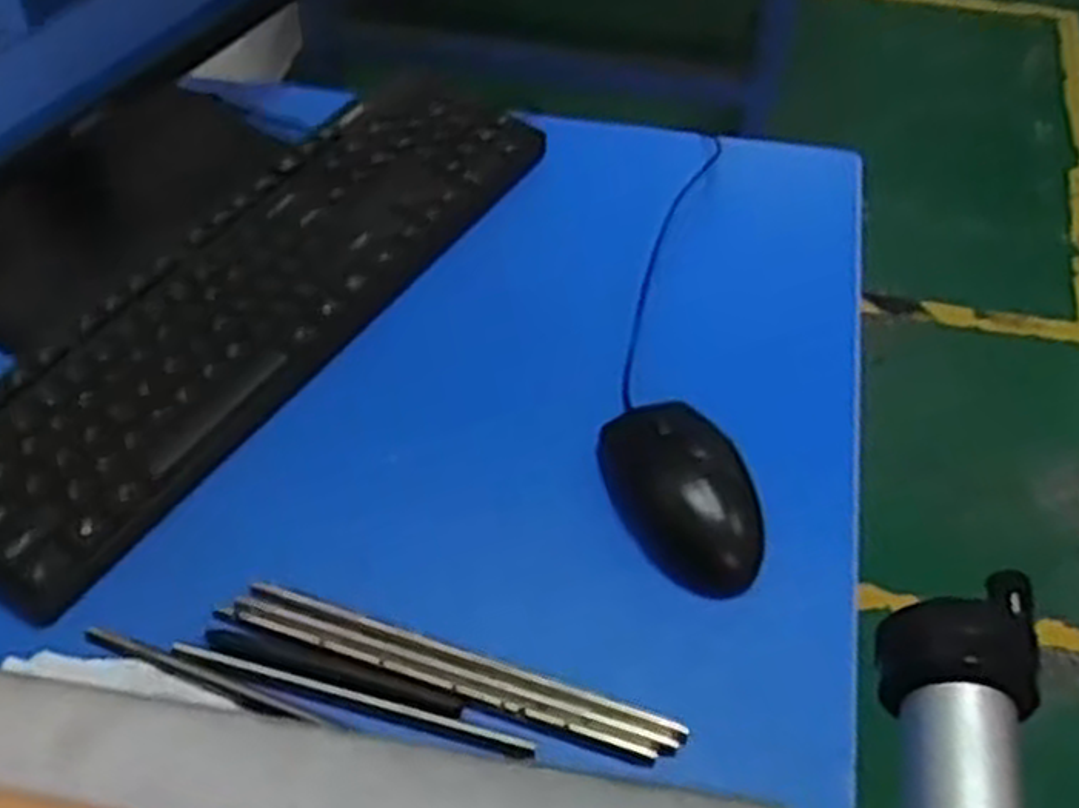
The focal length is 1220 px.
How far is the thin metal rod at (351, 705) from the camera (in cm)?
55.9
